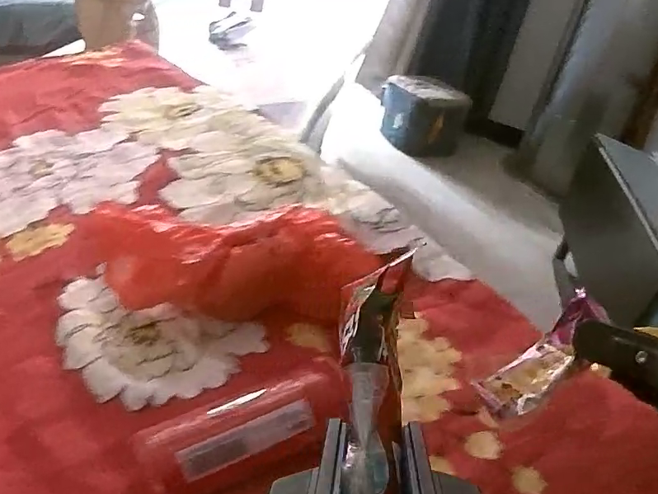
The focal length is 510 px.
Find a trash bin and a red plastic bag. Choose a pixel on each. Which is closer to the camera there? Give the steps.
Trash bin: at (426, 111), depth ~ 175.7 cm
Red plastic bag: at (293, 256), depth ~ 25.2 cm
Depths: 25.2 < 175.7
Closer: red plastic bag
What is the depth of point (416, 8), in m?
1.780
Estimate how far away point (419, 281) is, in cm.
32.3
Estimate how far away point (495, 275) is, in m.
1.416
